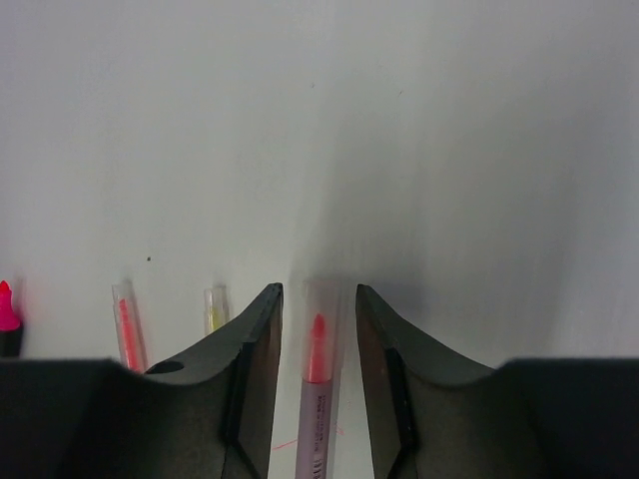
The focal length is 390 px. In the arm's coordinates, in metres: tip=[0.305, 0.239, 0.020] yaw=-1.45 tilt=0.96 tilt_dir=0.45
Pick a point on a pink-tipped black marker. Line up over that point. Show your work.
Pink-tipped black marker: at (12, 328)
Where the gripper would land: (329, 292)
Offset right in the image ~ -0.208 m
Offset up in the image ~ -0.030 m
Image right, in the arm's axes = (cos(yaw), sin(yaw)) = (cos(-1.45), sin(-1.45)) = (0.121, -0.993)
Image up, in the arm's axes = (-sin(yaw), cos(yaw)) = (0.993, 0.121)
Move = offset right * image right + offset up * image up = -0.208 * (0.121, -0.993) + (-0.030) * (0.993, 0.121) = (-0.055, 0.203) m
New position = tip + move = (0.305, 0.239) + (-0.055, 0.203) = (0.250, 0.442) m
Length of the move = sqrt((-0.055)**2 + 0.203**2) = 0.210 m
Lined up already (within 0.02 m)? 0.210 >= 0.02, so no
